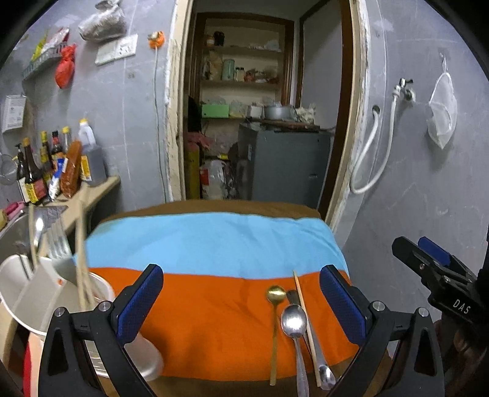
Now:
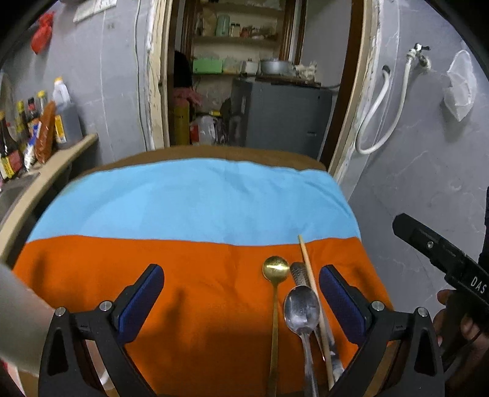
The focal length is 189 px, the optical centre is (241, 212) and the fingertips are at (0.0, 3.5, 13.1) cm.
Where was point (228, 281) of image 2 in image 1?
[241, 303]
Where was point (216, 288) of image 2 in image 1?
[233, 307]
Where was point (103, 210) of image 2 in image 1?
[142, 251]
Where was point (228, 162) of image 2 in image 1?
[240, 215]
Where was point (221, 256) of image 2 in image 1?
[236, 286]
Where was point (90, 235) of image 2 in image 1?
[130, 268]
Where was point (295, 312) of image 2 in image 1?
[289, 322]
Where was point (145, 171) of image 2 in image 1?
[173, 221]
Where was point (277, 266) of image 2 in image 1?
[276, 292]
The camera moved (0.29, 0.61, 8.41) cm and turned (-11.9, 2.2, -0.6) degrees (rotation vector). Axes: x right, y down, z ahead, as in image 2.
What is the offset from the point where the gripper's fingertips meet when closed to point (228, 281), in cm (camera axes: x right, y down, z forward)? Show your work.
In image 1: (241, 303)
Lens distortion: too large to triangulate
Estimated depth ≈ 16.8 cm
Right of the camera ≈ -1.3 cm
Down from the camera ≈ 6.4 cm
Offset = (right, down, depth) - fingertips = (-1.3, 6.4, 16.8) - (0.0, 3.5, 13.1) = (-1.3, 2.9, 3.7) cm
Between the fingers? no
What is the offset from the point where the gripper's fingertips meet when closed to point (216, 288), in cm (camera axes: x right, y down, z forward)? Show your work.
In image 1: (233, 307)
Lens distortion: too large to triangulate
Estimated depth ≈ 16.0 cm
Right of the camera ≈ -2.3 cm
Down from the camera ≈ 6.9 cm
Offset = (right, down, depth) - fingertips = (-2.3, 6.9, 16.0) - (0.0, 3.5, 13.1) = (-2.3, 3.4, 2.9) cm
Between the fingers? no
